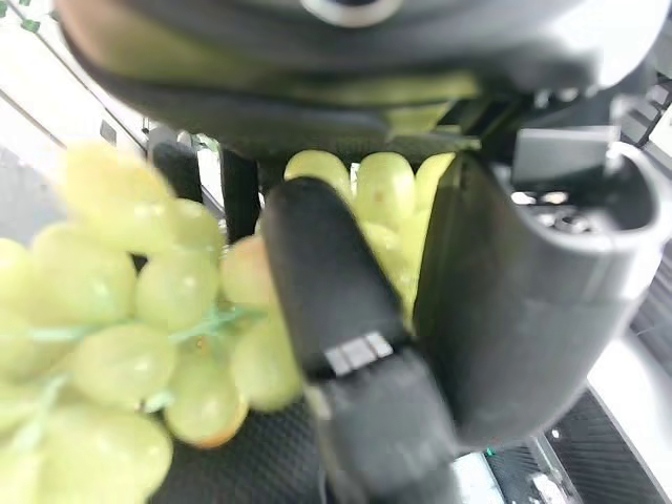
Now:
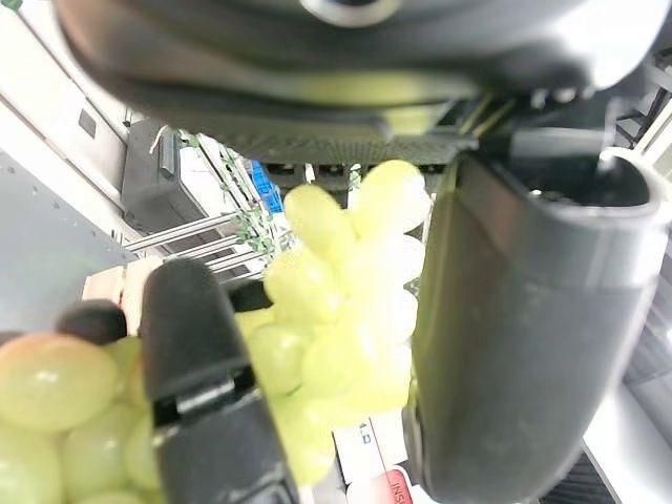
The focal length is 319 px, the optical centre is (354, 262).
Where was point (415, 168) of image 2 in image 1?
hidden
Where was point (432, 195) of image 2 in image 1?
hidden
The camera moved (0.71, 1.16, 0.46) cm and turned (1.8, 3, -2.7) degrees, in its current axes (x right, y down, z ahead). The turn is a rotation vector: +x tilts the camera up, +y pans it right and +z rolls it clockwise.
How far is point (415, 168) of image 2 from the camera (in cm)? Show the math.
Match in image 1: hidden, so can't triangulate
Estimated depth ≈ 10.7 cm
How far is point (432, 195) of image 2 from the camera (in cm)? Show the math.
Match in image 1: hidden, so can't triangulate
Estimated depth ≈ 11.3 cm
